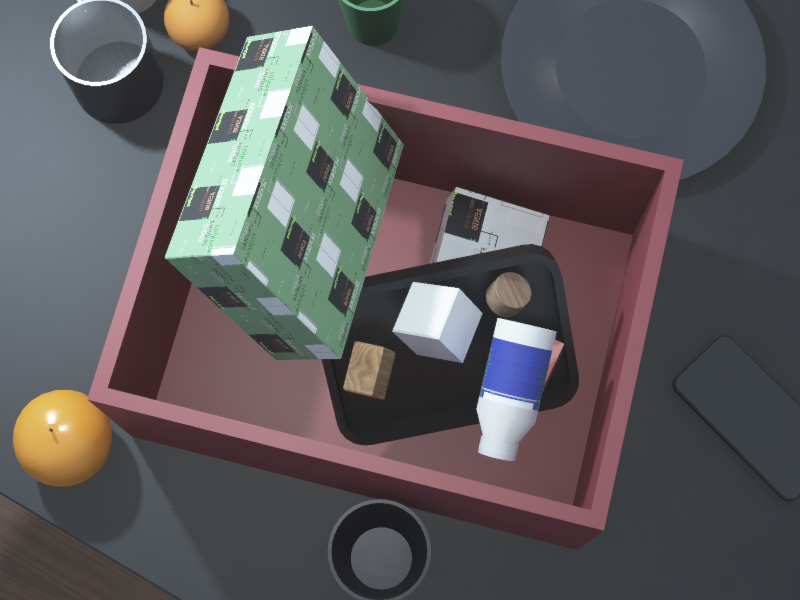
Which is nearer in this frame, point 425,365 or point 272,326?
point 272,326

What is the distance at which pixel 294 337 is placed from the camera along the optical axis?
41.20 inches

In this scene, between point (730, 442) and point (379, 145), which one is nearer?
point (379, 145)

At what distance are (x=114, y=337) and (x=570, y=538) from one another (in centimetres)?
39.7

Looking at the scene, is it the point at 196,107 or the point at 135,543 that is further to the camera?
the point at 135,543

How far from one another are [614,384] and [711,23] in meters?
0.413

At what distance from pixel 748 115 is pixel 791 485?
1.110 ft

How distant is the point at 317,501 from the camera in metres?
1.194

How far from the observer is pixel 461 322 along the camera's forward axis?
108.4cm

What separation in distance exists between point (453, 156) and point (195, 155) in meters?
0.218

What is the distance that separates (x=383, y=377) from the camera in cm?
112.0

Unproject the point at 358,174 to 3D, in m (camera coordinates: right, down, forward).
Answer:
(-0.033, -0.099, 1.092)

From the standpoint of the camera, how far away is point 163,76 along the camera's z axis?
129.8 cm

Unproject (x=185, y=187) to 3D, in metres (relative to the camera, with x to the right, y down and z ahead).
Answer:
(-0.177, -0.093, 1.136)

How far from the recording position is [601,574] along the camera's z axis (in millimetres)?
1175

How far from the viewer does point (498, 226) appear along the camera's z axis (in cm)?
120.3

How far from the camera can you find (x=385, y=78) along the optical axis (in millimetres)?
1296

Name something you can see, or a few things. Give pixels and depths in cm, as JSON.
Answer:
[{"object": "plate", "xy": [638, 73], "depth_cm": 129.1}, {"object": "cylinder", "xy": [508, 294], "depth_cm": 110.1}]
